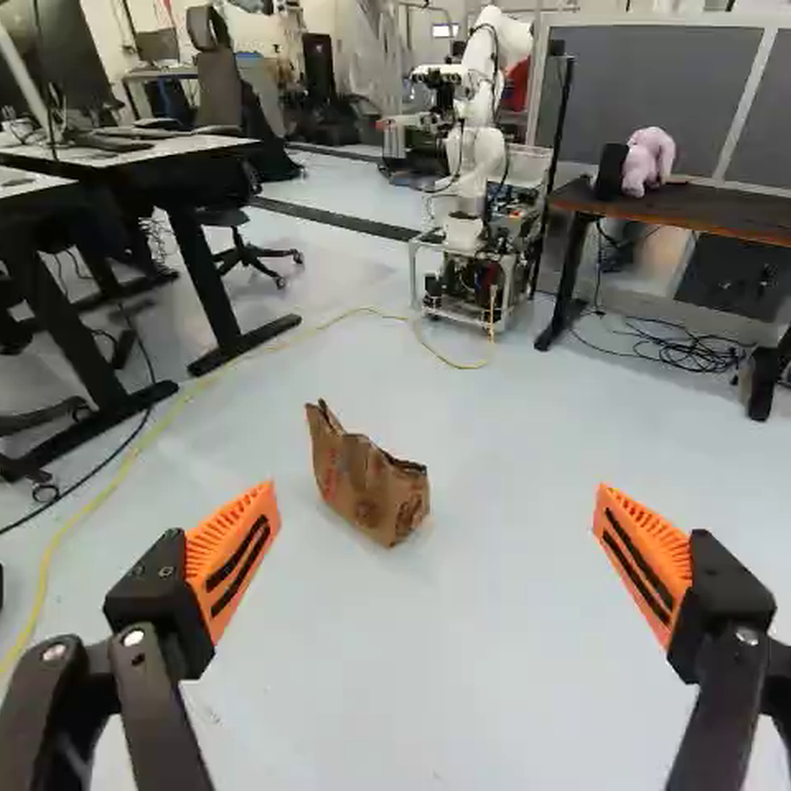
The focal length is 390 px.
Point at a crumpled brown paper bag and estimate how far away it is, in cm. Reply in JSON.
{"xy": [369, 486], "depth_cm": 101.2}
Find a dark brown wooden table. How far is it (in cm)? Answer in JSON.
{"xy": [702, 210], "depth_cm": 137.5}
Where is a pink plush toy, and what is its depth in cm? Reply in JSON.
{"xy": [648, 157], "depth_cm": 145.0}
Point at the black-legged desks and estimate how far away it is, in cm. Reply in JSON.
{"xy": [188, 150], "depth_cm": 116.5}
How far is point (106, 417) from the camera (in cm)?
140.0
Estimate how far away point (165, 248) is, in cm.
280.2
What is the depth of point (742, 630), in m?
0.106
